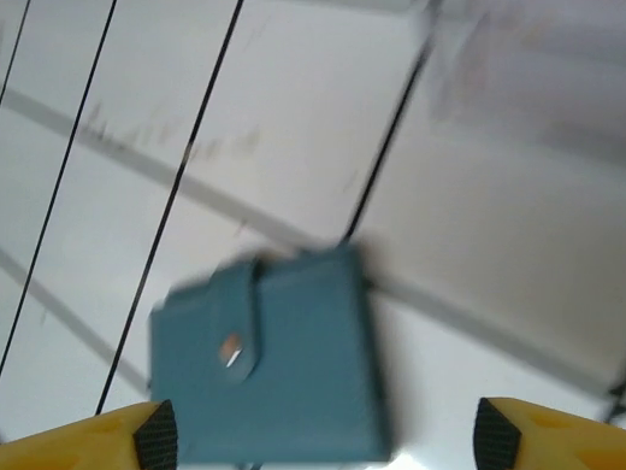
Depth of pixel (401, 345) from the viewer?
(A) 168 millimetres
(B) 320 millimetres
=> A
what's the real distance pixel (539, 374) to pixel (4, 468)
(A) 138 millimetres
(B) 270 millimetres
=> A
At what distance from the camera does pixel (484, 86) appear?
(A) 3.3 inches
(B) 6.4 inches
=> B
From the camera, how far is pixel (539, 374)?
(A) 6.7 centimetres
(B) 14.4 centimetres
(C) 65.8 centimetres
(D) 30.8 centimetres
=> B
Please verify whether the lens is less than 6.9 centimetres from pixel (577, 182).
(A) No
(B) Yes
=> A
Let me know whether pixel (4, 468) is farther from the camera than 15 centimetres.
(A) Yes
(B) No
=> B
